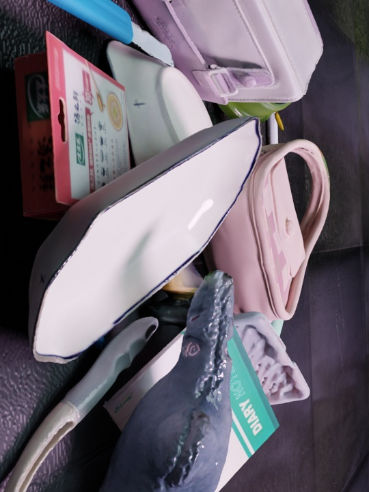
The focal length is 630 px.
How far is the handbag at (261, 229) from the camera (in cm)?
77.0
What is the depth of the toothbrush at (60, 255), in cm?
49.5
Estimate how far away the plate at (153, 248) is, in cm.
48.3
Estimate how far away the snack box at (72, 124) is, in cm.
45.8
